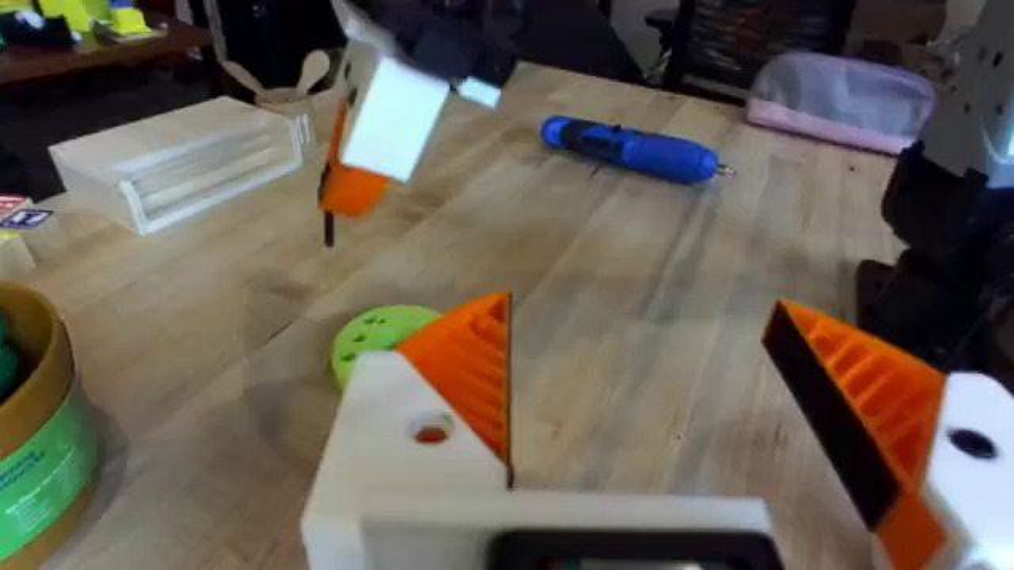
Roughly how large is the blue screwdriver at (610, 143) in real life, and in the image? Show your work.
Actual span ≈ 23.9 cm
Opposite edges: (542, 126), (733, 174)
Apparent span = √((733 - 542)² + (174 - 126)²) = 197 px
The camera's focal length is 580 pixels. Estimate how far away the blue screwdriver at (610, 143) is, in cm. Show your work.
Depth = focal length · actual span / apparent span = 580 · 23.9 / 197 = 70.4 cm
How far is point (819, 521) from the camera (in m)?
0.325
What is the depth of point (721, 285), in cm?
50.6
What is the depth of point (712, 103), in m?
0.909
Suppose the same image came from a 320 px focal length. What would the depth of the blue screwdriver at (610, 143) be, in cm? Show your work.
Depth = focal length · actual span / apparent span = 320 · 23.9 / 197 = 38.8 cm
